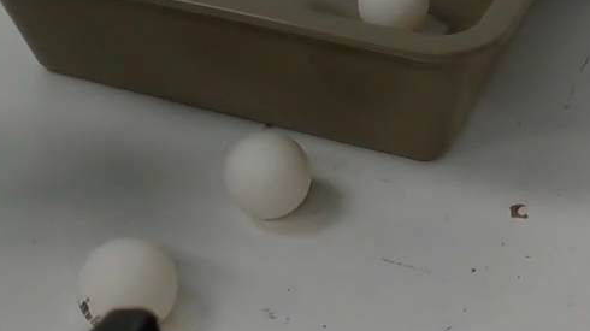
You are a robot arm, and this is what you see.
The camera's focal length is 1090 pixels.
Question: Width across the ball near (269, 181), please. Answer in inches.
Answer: About 1.6 in.

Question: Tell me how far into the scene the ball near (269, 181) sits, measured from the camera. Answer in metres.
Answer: 0.498 m or so.

